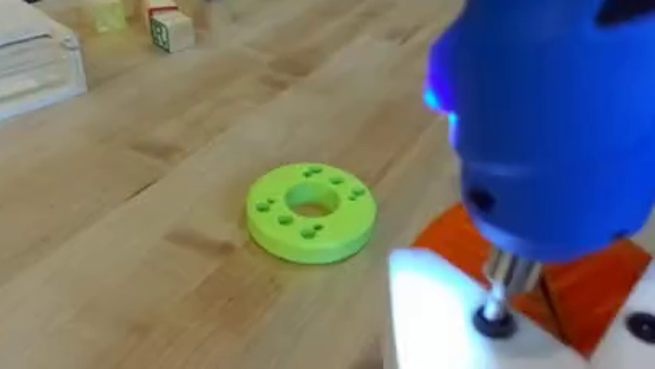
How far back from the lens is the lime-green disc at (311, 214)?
approximately 421 mm
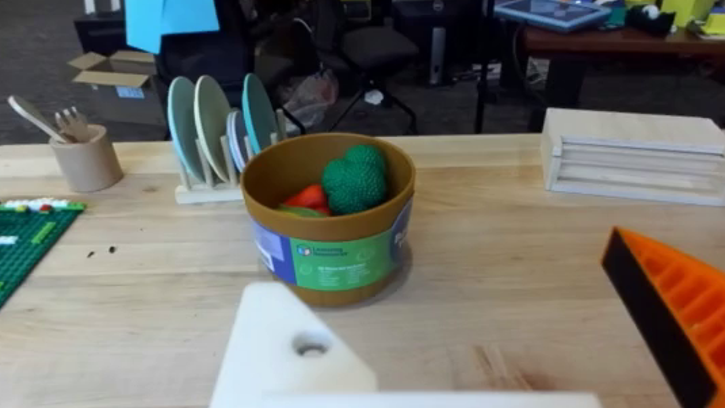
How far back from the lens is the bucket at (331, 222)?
approximately 343 mm
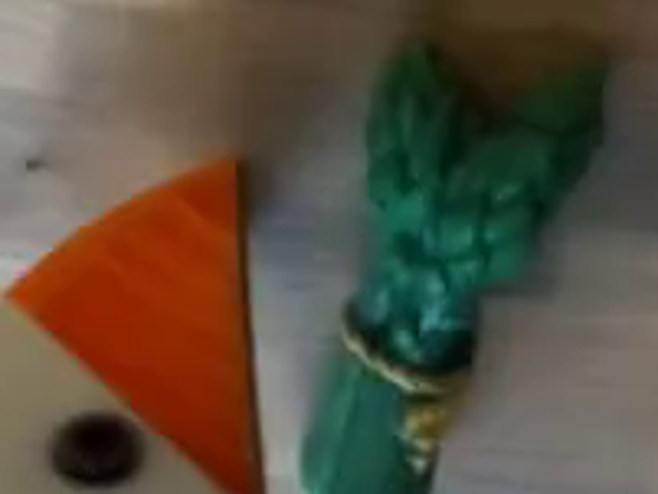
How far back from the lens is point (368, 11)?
approximately 181 mm
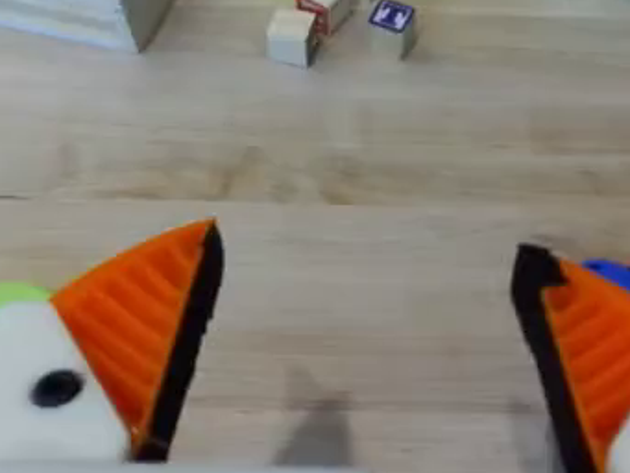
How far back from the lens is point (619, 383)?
approximately 131 mm
